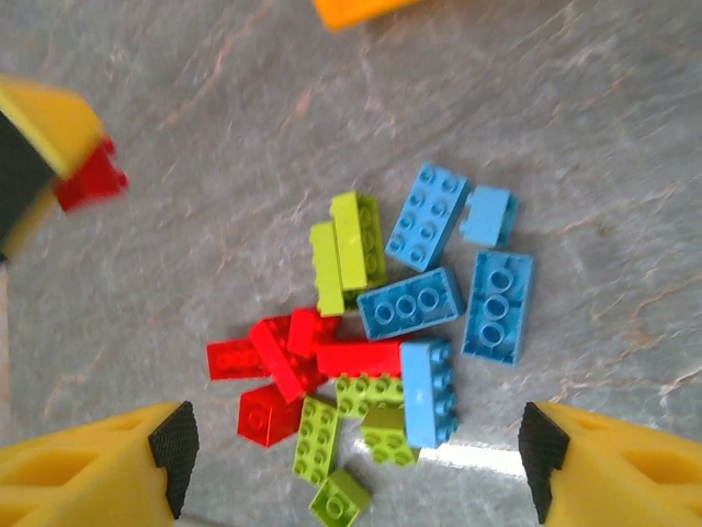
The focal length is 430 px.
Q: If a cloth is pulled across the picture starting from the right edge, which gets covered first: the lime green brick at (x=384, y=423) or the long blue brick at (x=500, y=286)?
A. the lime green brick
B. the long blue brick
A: B.
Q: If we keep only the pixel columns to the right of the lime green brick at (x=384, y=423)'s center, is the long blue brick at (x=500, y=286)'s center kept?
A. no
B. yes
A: B.
